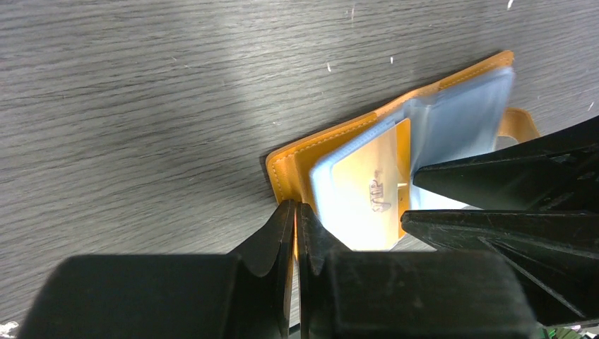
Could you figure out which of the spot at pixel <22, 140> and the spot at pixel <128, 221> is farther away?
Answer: the spot at pixel <128, 221>
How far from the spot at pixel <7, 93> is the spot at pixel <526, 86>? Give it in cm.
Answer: 27 cm
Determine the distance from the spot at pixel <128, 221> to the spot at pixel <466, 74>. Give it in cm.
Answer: 18 cm
